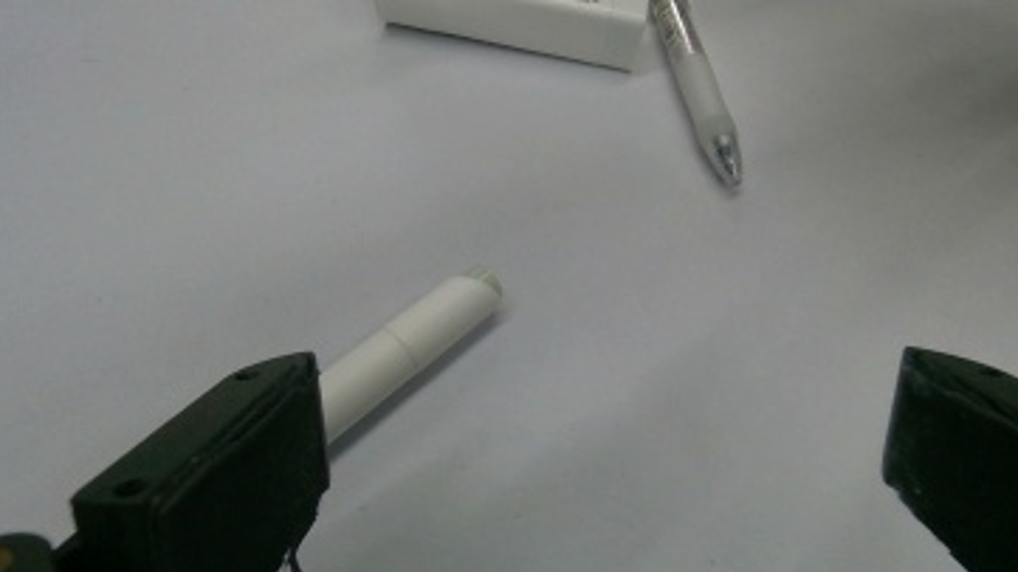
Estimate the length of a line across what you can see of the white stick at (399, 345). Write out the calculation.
True size ≈ 1.3 cm
Opposite edges: (383, 324), (421, 373)
Size in the image = √((421 - 383)² + (373 - 324)²) = 62 px
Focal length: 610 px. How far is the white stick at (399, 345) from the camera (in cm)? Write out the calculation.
Distance from the camera = focal length · true size / size in the image = 610 · 1.3 / 62 = 12.8 cm
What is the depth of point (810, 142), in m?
0.199
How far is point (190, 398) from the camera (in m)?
0.130
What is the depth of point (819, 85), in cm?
21.7
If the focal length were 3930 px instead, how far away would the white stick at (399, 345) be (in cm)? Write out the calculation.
Distance from the camera = focal length · true size / size in the image = 3930 · 1.3 / 62 = 82.4 cm
